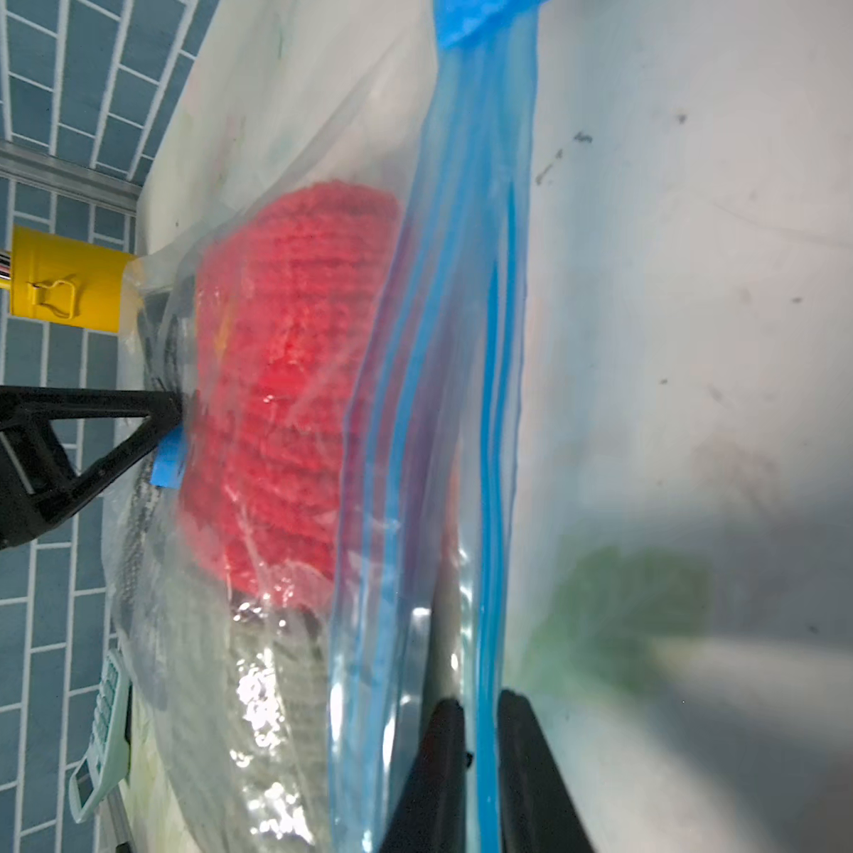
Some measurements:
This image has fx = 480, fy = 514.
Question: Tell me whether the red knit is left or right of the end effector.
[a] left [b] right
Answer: [a] left

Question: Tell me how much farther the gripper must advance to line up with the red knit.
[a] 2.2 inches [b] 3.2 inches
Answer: [b] 3.2 inches

